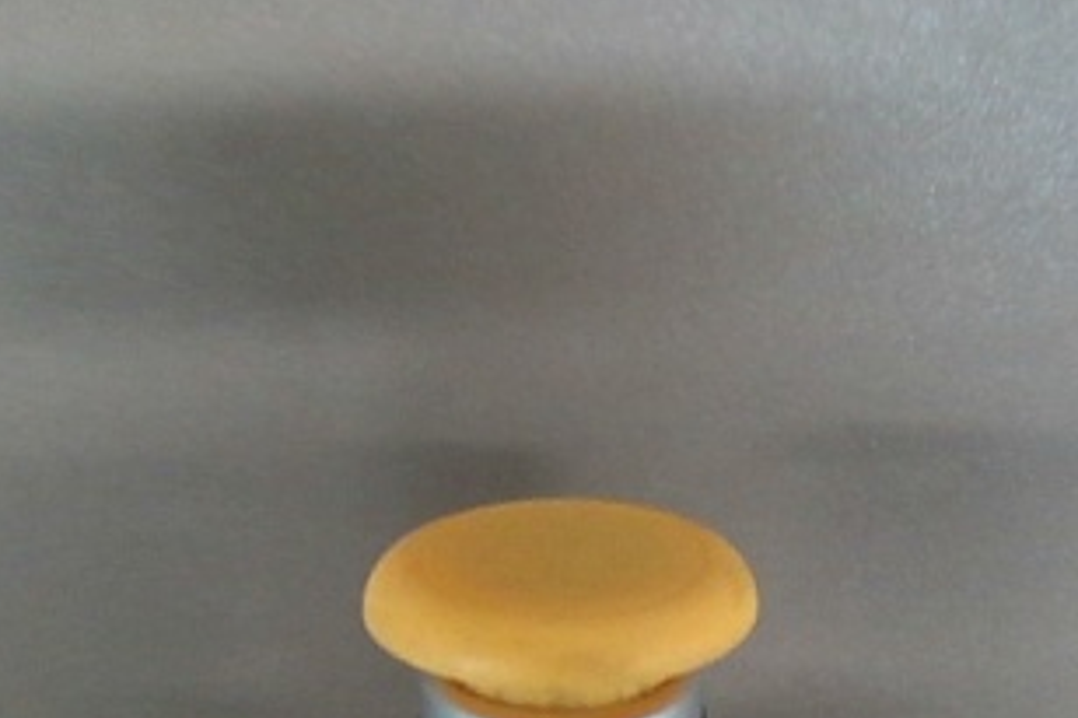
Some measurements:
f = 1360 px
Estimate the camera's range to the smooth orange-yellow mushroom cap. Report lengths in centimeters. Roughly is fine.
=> roughly 13 centimetres
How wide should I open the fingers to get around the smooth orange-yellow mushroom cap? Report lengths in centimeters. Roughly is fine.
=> roughly 4 centimetres
